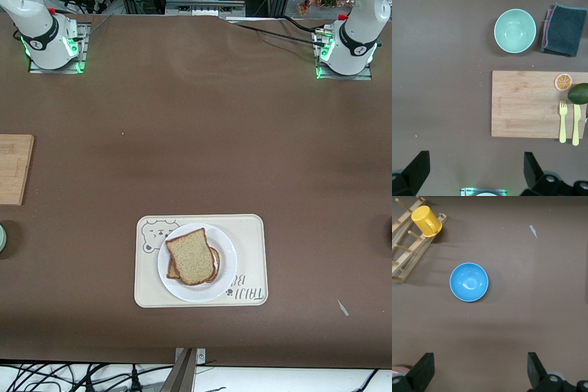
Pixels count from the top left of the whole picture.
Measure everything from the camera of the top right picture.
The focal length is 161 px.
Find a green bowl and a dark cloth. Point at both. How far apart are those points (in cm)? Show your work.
Green bowl: at (515, 30), depth ≈ 49.5 cm
Dark cloth: at (565, 28), depth ≈ 48.0 cm
Offset across the image ≈ 14.8 cm
Depth offset = 49.5 - 48.0 = 1.5 cm
Straight-line distance = sqrt(offset across the image^2 + depth offset^2) = sqrt(14.8^2 + 1.5^2) = 14.9 cm
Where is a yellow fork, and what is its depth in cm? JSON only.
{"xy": [563, 122], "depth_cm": 55.5}
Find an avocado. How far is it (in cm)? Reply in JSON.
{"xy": [582, 93], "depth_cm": 47.2}
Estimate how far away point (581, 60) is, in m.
0.519
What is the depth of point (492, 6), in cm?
49.6
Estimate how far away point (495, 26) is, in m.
0.460
